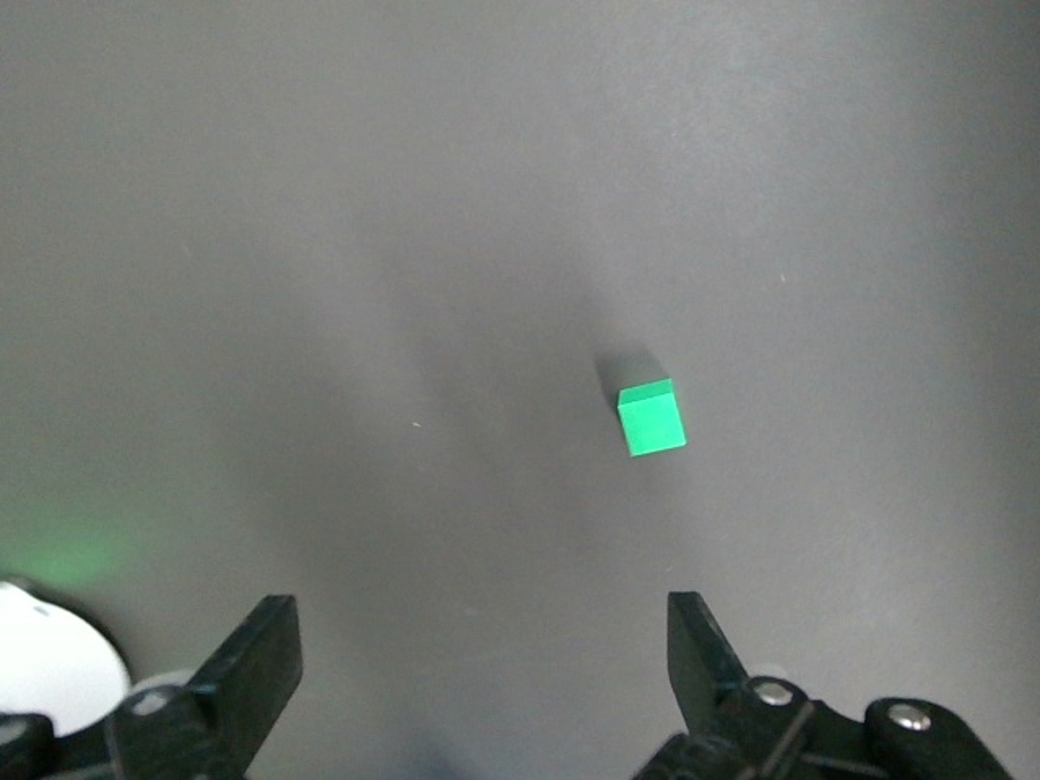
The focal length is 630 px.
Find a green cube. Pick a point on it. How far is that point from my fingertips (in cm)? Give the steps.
Where the fingertips would meet: pixel (485, 635), depth ≈ 16.4 cm
Green cube: pixel (647, 407), depth ≈ 39.5 cm
Ahead = object depth - fingertip depth = 39.5 - 16.4 = 23.1 cm
Right of the fingertips ≈ 8.7 cm
Down from the fingertips ≈ -5.6 cm
Distance = sqrt(ahead^2 + right^2 + down^2) = sqrt(23.1^2 + 8.7^2 + (-5.6)^2) = 25.3 cm
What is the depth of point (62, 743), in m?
0.103
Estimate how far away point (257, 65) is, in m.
0.403
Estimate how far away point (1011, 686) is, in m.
0.438
